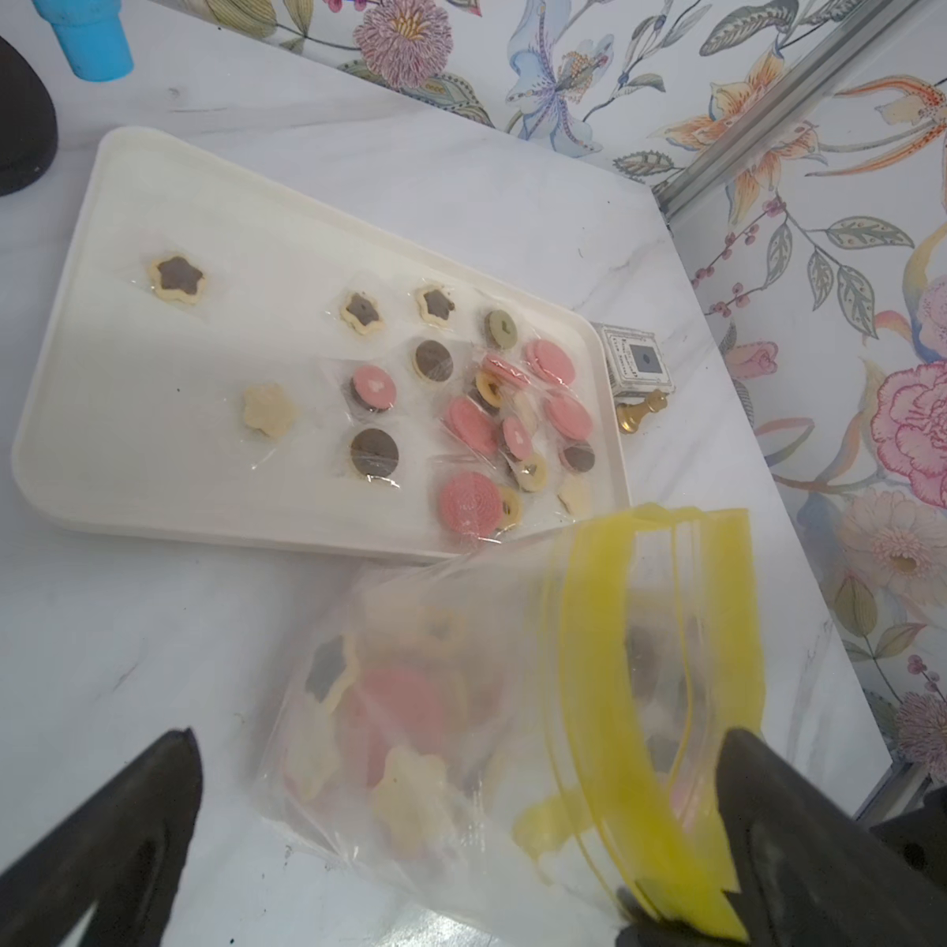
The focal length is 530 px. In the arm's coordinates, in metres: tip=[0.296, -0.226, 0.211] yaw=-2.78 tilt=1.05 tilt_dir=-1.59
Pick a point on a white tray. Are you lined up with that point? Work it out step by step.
White tray: pixel (138, 451)
Where the gripper would land if lowered straight down: (227, 755)
Gap right in the image ≈ -0.067 m
Gap up in the image ≈ 0.126 m
Image right, in the arm's axes = (cos(yaw), sin(yaw)) = (cos(-2.78), sin(-2.78)) = (-0.935, -0.354)
Image up, in the arm's axes = (-sin(yaw), cos(yaw)) = (0.354, -0.935)
Move = gap right * image right + gap up * image up = -0.067 * (-0.935, -0.354) + 0.126 * (0.354, -0.935) = (0.107, -0.094) m
Target = tip + move = (0.296, -0.226) + (0.107, -0.094) = (0.403, -0.320) m
Distance to move = sqrt(0.107^2 + (-0.094)^2) = 0.142 m
Lined up (within 0.02 m)? 0.142 >= 0.02, so no
